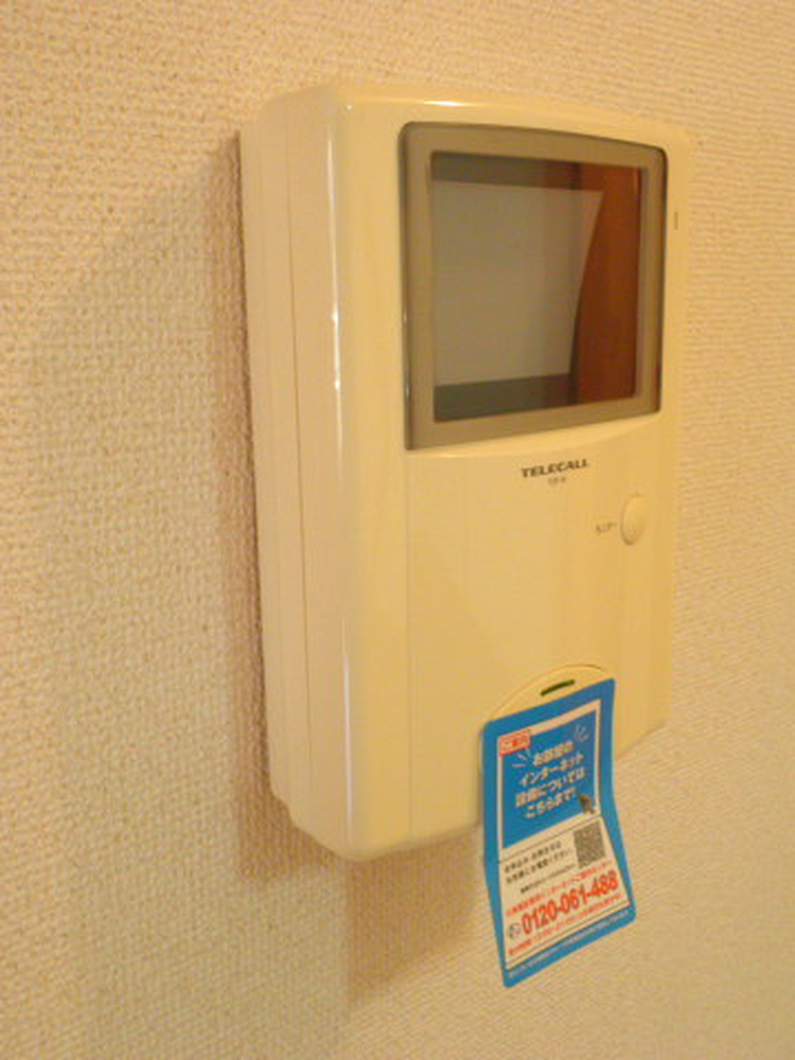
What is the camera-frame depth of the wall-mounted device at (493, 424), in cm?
34.4
